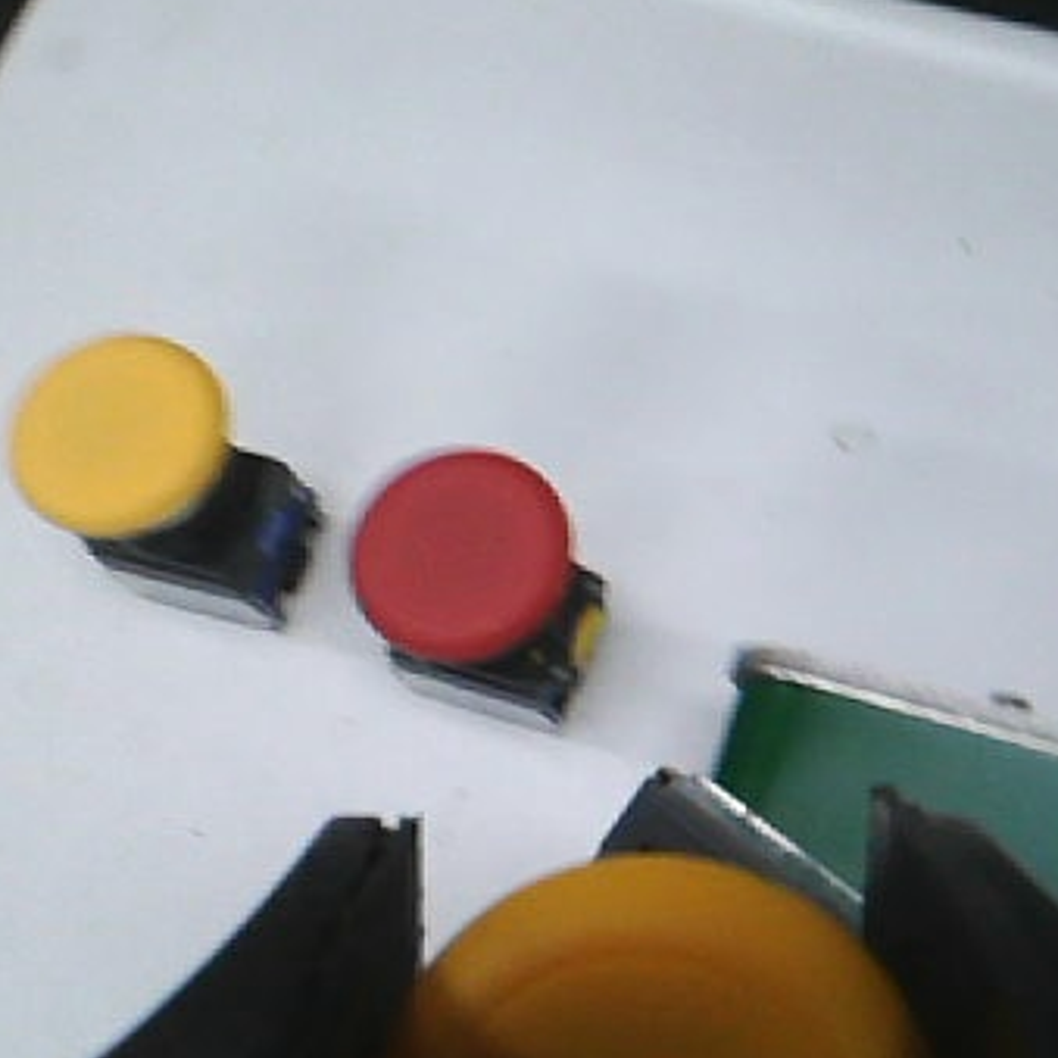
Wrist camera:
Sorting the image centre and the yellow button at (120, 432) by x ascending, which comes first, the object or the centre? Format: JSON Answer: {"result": "the object"}
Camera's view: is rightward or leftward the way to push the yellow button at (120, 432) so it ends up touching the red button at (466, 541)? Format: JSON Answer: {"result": "rightward"}
